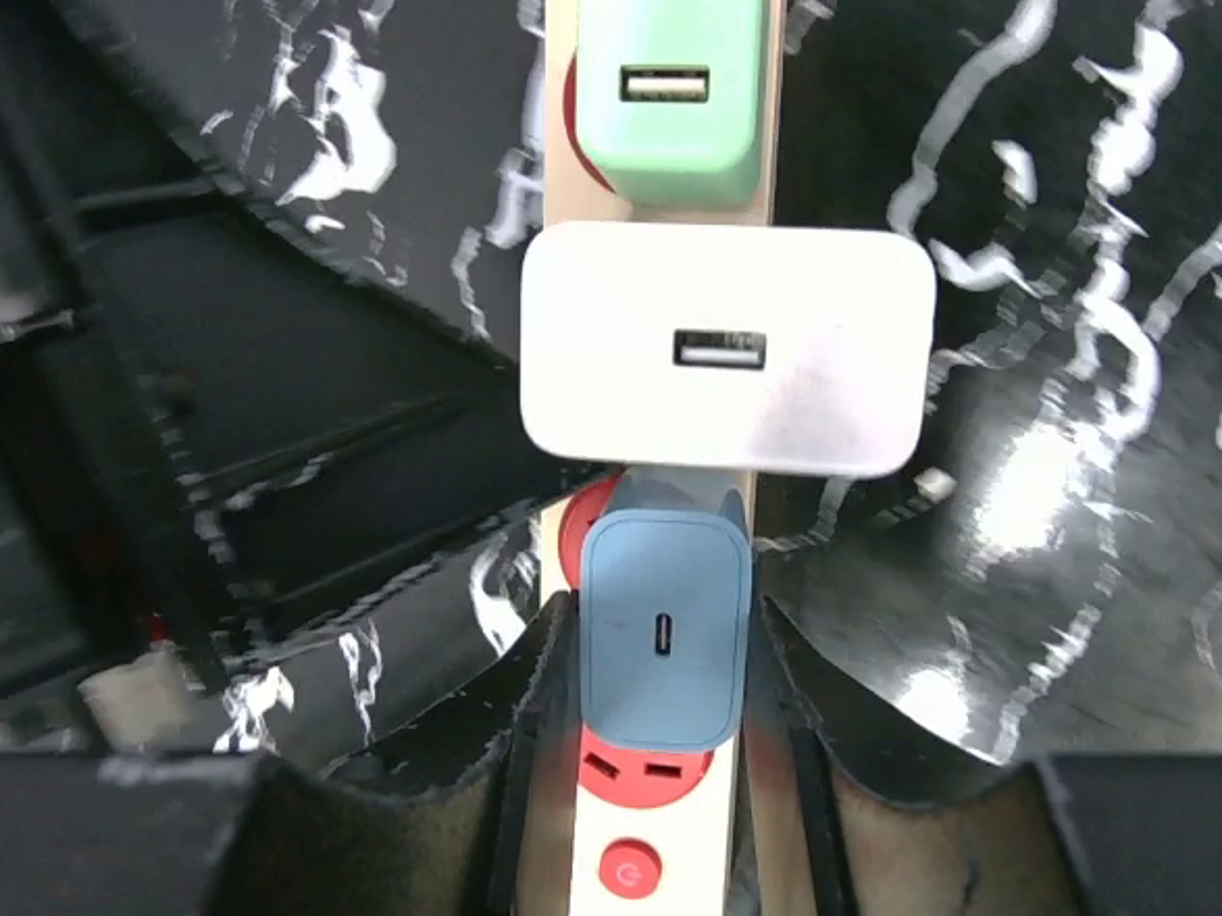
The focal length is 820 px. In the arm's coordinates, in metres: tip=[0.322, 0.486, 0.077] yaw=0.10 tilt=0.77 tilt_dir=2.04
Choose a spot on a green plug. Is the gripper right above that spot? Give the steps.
Green plug: pixel (669, 113)
Where the gripper would land: (664, 614)
Offset right in the picture ≈ 0.011 m
Offset up in the picture ≈ 0.078 m
Picture right, in the arm's axes = (cos(yaw), sin(yaw)) = (cos(0.10), sin(0.10)) = (0.995, 0.100)
Picture up, in the arm's axes = (-sin(yaw), cos(yaw)) = (-0.100, 0.995)
Move = offset right × picture right + offset up × picture up = 0.011 × (0.995, 0.100) + 0.078 × (-0.100, 0.995) = (0.003, 0.079) m
Target = tip + move = (0.322, 0.486) + (0.003, 0.079) = (0.325, 0.565) m
Distance to move = √(0.003² + 0.079²) = 0.079 m
Lined up (within 0.02 m)? 0.079 ≥ 0.02, so no
